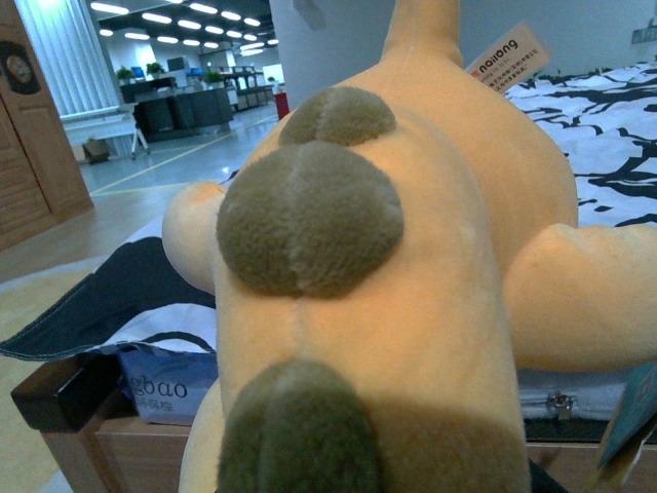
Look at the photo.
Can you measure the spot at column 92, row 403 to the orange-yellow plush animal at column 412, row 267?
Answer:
about 35.2 centimetres
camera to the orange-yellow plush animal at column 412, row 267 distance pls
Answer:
about 7.1 centimetres
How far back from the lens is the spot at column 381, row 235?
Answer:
about 6.9 centimetres
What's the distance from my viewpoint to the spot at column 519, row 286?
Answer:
about 10.6 centimetres
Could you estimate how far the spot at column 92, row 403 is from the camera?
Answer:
about 32.9 centimetres
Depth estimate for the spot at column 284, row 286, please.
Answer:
about 6.8 centimetres
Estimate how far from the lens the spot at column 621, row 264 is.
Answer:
about 10.5 centimetres
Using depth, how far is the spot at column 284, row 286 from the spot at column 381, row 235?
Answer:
about 1.8 centimetres
